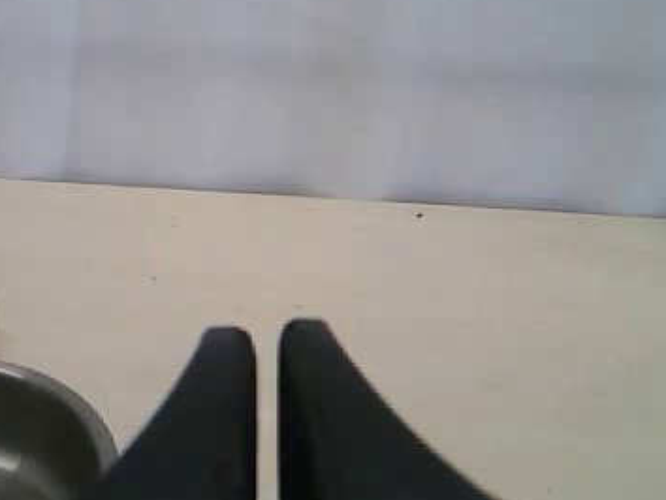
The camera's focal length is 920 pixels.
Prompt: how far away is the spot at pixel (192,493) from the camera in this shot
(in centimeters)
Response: 7.6 centimeters.

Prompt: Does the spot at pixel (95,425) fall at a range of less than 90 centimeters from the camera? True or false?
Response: True.

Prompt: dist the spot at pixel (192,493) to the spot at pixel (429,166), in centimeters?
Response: 64.7 centimeters.

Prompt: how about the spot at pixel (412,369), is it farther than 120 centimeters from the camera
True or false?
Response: False.

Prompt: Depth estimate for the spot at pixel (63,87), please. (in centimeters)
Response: 66.2 centimeters.

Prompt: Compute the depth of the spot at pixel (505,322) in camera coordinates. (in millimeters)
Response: 585 millimeters.

